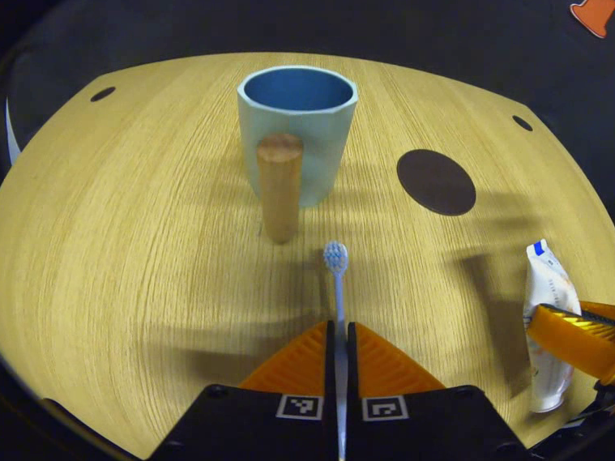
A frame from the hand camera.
distance point (300, 390) and point (196, 220)
1. 0.17 m
2. 0.10 m
3. 0.28 m
=> 1. 0.17 m
Which is at less depth: point (196, 220) or point (300, 390)?
1. point (196, 220)
2. point (300, 390)
=> 2. point (300, 390)
How far into the scene is point (473, 296), counting from the camera?
1. 0.18 m
2. 0.31 m
=> 1. 0.18 m
I need the depth offset of point (232, 74) relative to point (232, 355), please.
1. 0.31 m
2. 0.53 m
3. 0.18 m
=> 3. 0.18 m
Which of these two is further from the camera: point (440, 151), point (478, 355)?
1. point (440, 151)
2. point (478, 355)
=> 1. point (440, 151)
Measure point (440, 151) to point (478, 355), straight line.
1. 0.25 m
2. 0.13 m
3. 0.07 m
=> 1. 0.25 m
How much distance lies between point (232, 74) and point (232, 355), point to point?
1. 0.67 m
2. 1.06 m
3. 1.68 m
4. 0.42 m
=> 4. 0.42 m
